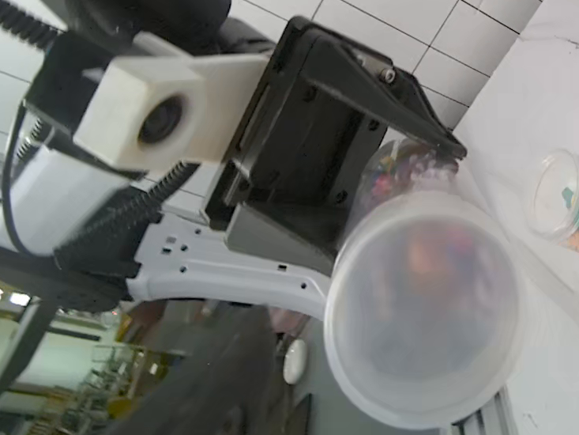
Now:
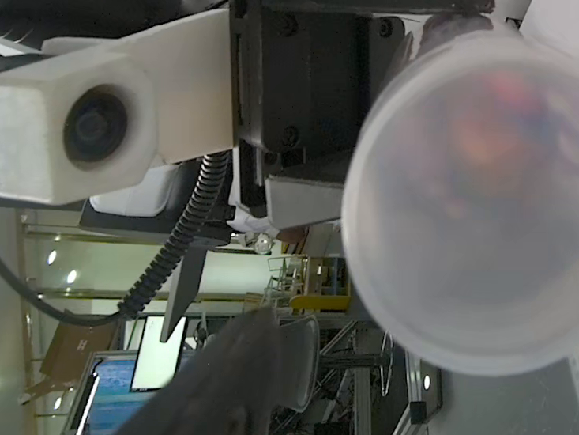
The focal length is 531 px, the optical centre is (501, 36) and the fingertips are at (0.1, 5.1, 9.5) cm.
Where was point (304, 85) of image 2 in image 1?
[299, 142]
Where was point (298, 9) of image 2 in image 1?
[323, 88]
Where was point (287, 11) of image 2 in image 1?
[313, 85]
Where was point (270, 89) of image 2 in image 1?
[274, 136]
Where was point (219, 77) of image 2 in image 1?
[238, 109]
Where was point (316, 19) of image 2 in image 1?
[330, 99]
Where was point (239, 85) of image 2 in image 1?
[250, 120]
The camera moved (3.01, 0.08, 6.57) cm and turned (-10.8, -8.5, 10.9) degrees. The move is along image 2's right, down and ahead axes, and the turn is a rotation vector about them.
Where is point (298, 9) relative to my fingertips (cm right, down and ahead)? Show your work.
Match in image 1: (323, 88)
Lens distortion: small
Corrected for the turn = (323, 88) rotated by (10.8, 8.5, -10.9) degrees = (411, 12)
Shift in x = 411 - 298 = 113 px
Pixels from centre = 411 - 501 = -90 px
Depth = (focal length · move right - pixels from centre · move ahead) / shift = (531 · 3.01 - (-90) · 6.57) / 113 = (1598.31 - (-591.3)) / 113 = 2189.61 / 113 = 19.4 cm
Right of the camera = (x - centre x) · depth / focal length = (298 - 501) · 19.4 / 531 = -7.4 cm
Down from the camera = (y - centre y) · depth / focal length = (9 - 36) · 19.4 / 531 = -1.0 cm
From the fingertips = (right, down, depth) - fingertips = (-7.4, -1.0, 19.4) - (0.1, 5.1, 9.5) = (-7.5, -6.1, 9.9) cm
Would closing now pinch that exact spot? no
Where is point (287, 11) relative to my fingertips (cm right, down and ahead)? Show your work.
Match in image 1: (313, 85)
Lens distortion: small
Corrected for the turn = (313, 85) rotated by (10.8, 8.5, -10.9) degrees = (401, 11)
Shift in x = 401 - 287 = 114 px
Pixels from centre = 401 - 501 = -100 px
Depth = (focal length · move right - pixels from centre · move ahead) / shift = (531 · 3.01 - (-100) · 6.57) / 114 = (1598.31 - (-657)) / 114 = 2255.31 / 114 = 19.8 cm
Right of the camera = (x - centre x) · depth / focal length = (287 - 501) · 19.8 / 531 = -8.0 cm
Down from the camera = (y - centre y) · depth / focal length = (11 - 36) · 19.8 / 531 = -0.9 cm
From the fingertips = (right, down, depth) - fingertips = (-8.0, -0.9, 19.8) - (0.1, 5.1, 9.5) = (-8.1, -6.0, 10.3) cm
Would closing now pinch that exact spot? no
